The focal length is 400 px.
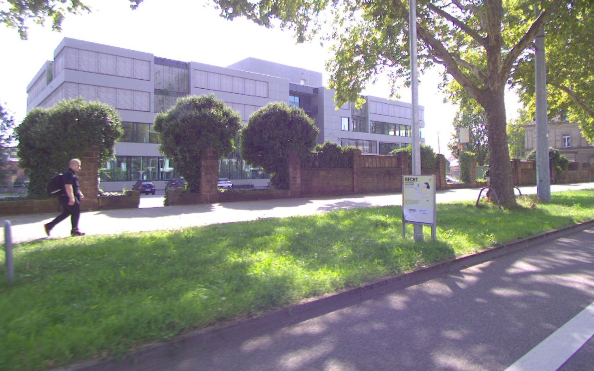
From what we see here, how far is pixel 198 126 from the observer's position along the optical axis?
721 inches

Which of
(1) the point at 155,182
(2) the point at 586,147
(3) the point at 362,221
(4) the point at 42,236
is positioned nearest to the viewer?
(4) the point at 42,236

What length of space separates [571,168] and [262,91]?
4130 centimetres

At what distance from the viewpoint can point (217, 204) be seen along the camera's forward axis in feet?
50.4

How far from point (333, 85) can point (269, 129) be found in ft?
20.3

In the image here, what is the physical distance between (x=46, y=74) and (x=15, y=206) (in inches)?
1891

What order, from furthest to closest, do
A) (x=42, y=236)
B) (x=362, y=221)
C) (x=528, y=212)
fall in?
(x=528, y=212) > (x=362, y=221) > (x=42, y=236)

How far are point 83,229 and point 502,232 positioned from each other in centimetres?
895

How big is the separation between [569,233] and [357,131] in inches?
2624

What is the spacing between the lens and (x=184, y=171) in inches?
655

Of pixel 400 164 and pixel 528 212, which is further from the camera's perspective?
pixel 400 164

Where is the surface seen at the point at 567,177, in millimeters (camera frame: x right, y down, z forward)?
(31020, -964, 46626)

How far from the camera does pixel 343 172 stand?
2214 cm

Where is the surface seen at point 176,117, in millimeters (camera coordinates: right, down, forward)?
(-5045, -2762, 16709)

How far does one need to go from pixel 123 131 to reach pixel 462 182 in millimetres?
24598

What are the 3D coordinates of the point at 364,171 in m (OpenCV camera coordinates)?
(3.88, -0.76, 23.35)

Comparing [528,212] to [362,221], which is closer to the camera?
[362,221]

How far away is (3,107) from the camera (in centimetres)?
5213

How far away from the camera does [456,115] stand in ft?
202

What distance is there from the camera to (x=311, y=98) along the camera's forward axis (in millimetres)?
71165

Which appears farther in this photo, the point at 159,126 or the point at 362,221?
the point at 159,126

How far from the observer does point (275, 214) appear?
476 inches

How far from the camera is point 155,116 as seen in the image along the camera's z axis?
657 inches
